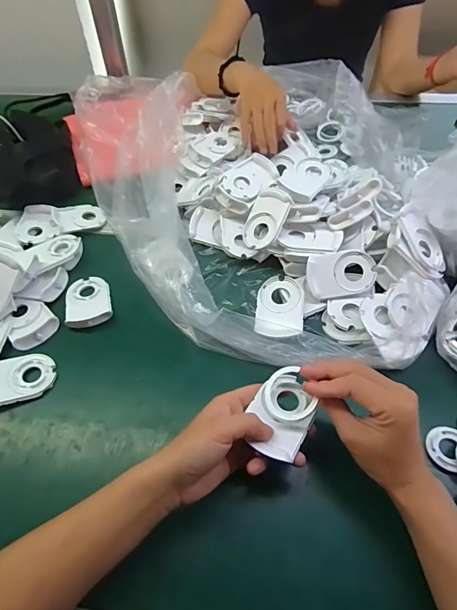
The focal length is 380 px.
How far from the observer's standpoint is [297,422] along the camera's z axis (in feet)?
1.165

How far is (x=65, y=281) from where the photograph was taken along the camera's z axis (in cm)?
53.0

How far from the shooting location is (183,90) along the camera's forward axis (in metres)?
0.758

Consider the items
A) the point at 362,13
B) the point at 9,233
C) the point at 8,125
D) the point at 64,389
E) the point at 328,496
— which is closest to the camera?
the point at 328,496

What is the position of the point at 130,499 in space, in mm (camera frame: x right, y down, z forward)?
(-79, 156, 304)

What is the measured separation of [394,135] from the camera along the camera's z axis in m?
0.670

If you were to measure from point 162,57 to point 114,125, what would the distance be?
3.475 ft

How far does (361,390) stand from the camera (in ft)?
1.025

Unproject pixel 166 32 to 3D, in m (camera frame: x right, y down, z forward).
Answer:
(-0.241, -1.053, 1.432)

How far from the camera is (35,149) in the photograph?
23.51 inches

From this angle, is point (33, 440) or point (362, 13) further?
point (362, 13)

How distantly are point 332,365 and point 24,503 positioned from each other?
31.9 centimetres

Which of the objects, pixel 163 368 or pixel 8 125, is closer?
pixel 163 368

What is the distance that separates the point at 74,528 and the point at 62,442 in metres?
0.118

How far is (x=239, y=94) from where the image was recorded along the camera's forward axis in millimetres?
684

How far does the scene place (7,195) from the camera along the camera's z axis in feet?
1.874

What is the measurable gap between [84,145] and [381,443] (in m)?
0.600

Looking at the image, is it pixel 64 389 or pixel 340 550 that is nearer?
pixel 340 550

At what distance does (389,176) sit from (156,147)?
0.366 meters

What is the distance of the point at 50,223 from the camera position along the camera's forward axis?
58.2 centimetres

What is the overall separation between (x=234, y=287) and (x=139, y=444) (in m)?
0.230

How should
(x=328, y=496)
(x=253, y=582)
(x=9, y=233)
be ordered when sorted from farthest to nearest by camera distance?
(x=9, y=233), (x=328, y=496), (x=253, y=582)

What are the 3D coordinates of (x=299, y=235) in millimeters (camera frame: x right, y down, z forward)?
(98, -95, 521)
